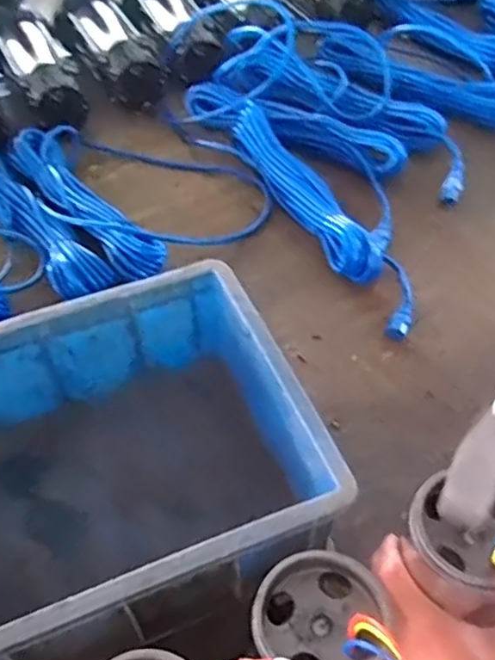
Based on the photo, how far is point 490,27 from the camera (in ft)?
4.07

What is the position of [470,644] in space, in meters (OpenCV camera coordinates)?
(0.158, 0.222, 0.454)

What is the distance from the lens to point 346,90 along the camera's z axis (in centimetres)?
107.0

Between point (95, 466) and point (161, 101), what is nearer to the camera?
point (95, 466)

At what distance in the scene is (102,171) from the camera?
3.306ft

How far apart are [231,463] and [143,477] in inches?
3.58

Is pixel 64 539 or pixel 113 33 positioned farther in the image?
pixel 113 33

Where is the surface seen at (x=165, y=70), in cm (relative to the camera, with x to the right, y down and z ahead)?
(-13.4, -42.2, 109.9)

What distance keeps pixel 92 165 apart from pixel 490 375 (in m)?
0.65

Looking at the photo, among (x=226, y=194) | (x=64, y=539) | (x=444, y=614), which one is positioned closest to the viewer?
(x=444, y=614)

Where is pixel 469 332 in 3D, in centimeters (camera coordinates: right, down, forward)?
(27.1, 0.4, 81.1)

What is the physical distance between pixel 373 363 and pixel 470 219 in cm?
29.1

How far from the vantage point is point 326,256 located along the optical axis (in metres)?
0.88

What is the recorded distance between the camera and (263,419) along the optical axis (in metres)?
0.68

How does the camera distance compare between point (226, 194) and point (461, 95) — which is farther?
point (461, 95)

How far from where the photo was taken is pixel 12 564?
0.65m

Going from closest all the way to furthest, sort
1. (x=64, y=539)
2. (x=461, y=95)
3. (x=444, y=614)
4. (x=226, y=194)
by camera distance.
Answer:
(x=444, y=614) → (x=64, y=539) → (x=226, y=194) → (x=461, y=95)

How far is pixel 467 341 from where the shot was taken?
798 mm

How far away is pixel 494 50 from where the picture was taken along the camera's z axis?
3.707ft

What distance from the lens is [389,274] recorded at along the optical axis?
2.872 ft

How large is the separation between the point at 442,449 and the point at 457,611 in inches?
9.65

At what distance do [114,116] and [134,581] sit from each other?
0.83m

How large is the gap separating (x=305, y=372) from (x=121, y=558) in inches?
11.60
